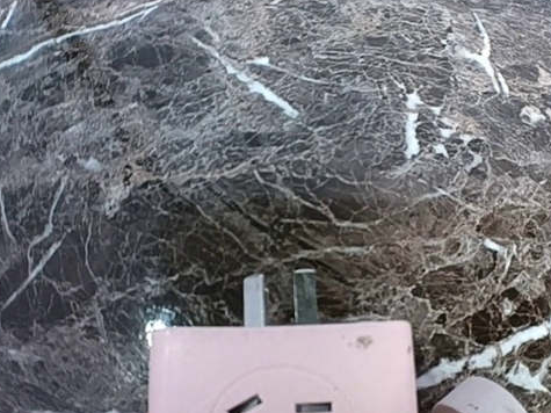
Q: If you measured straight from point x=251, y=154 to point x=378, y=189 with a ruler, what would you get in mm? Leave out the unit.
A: 56
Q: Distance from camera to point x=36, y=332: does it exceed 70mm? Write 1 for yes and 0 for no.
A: 1
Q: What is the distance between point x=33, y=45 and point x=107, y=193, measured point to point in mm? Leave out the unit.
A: 154
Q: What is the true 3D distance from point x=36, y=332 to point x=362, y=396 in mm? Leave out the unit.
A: 139
